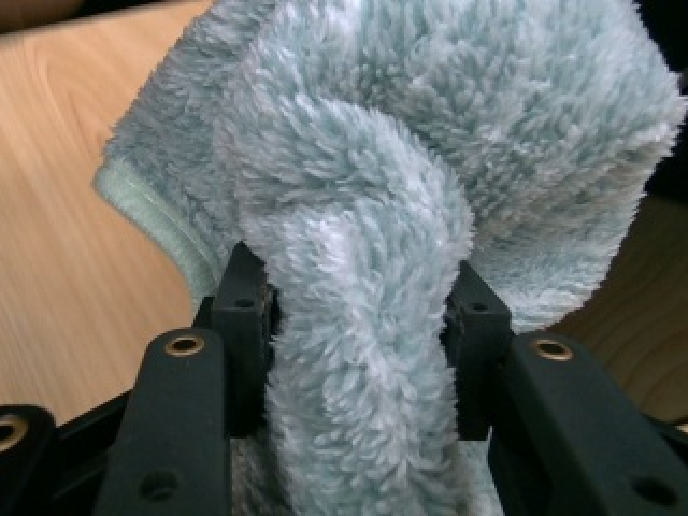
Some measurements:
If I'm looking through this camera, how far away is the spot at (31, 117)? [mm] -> Maybe 265 millimetres.
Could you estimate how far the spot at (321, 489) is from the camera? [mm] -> The camera is 71 millimetres from the spot at (321, 489).
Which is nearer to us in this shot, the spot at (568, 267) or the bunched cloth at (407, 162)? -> The bunched cloth at (407, 162) is nearer.
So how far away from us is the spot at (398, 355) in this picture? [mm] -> 76 millimetres.
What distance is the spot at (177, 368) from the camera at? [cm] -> The camera is 6.4 centimetres from the spot at (177, 368).
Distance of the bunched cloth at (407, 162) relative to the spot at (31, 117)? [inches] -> It's about 11.1 inches.
